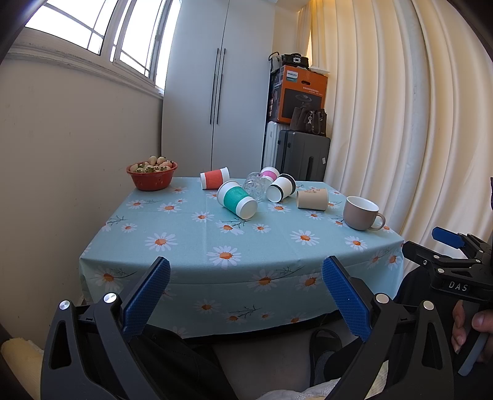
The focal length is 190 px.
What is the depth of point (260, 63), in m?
1.478
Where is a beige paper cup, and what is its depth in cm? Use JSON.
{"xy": [314, 199], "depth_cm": 53.2}
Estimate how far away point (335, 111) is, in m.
1.300
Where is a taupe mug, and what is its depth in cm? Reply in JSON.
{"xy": [360, 214], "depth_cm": 43.1}
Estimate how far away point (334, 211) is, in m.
0.563
